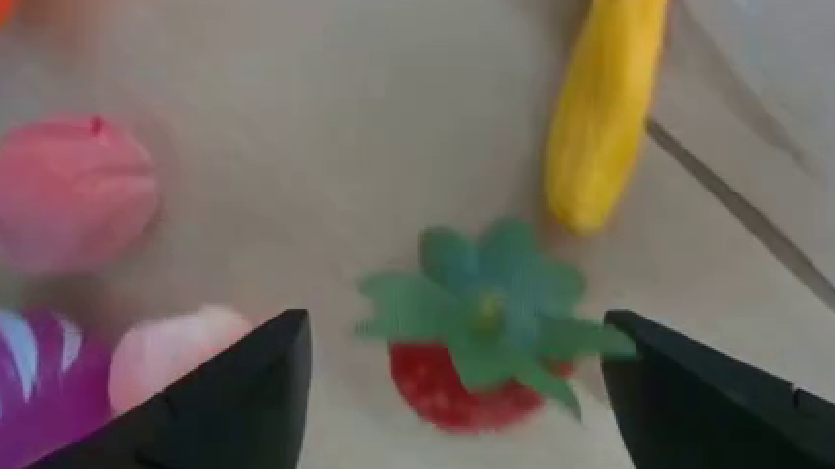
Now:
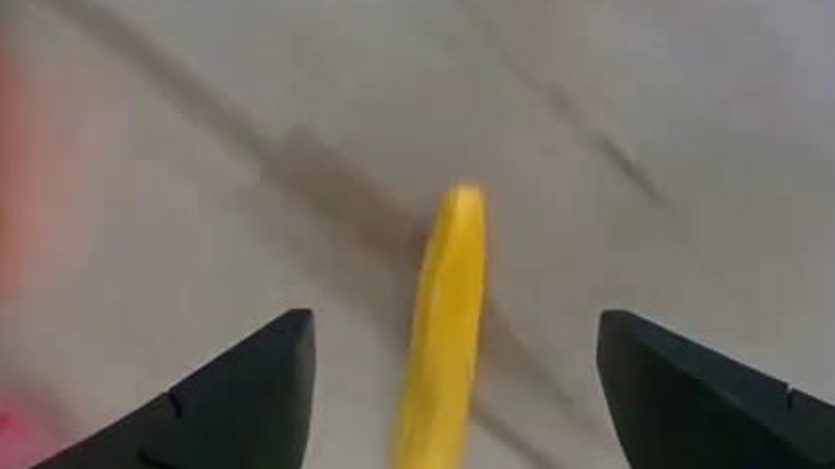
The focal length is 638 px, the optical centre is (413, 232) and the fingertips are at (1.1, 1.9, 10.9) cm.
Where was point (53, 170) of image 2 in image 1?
out of view
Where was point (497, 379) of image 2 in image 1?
[679, 84]
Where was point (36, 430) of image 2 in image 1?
[132, 147]
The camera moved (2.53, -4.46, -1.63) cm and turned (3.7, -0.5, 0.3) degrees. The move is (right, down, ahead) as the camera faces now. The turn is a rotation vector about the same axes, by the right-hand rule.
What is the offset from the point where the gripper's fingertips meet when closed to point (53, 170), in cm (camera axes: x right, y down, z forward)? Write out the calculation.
Same point in image 1: out of view, so can't triangulate
Estimated depth ~ 13.0 cm
Right of the camera = (x - centre x) * depth / focal length = (53 - 413) * 13.0 / 638 = -7.3 cm
Down from the camera = (y - centre y) * depth / focal length = (170 - 232) * 13.0 / 638 = -1.3 cm
From the fingertips = (right, down, depth) - fingertips = (-7.3, -1.3, 13.0) - (1.1, 1.9, 10.9) = (-8.4, -3.2, 2.1) cm
Between the fingers? no
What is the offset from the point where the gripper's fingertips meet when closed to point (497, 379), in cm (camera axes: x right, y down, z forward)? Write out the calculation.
Same point in image 1: (679, 84)
Lens distortion: small
Without the rotation = (679, 84) rotated by (-3.7, 0.5, -0.3) degrees = (681, 125)
Shift in y = 125 - 379 = -254 px
Pixels from centre = 125 - 232 = -107 px
Depth = (focal length * move down - pixels from centre * move ahead) / shift = (638 * (-4.46) - (-107) * (-1.63)) / (-254) = (-2845.48 - 174.41) / (-254) = -3019.89 / (-254) = 11.9 cm
Right of the camera = (x - centre x) * depth / focal length = (497 - 413) * 11.9 / 638 = 1.6 cm
Down from the camera = (y - centre y) * depth / focal length = (379 - 232) * 11.9 / 638 = 2.7 cm
From the fingertips = (right, down, depth) - fingertips = (1.6, 2.7, 11.9) - (1.1, 1.9, 10.9) = (0.5, 0.8, 1.0) cm
Between the fingers? maybe
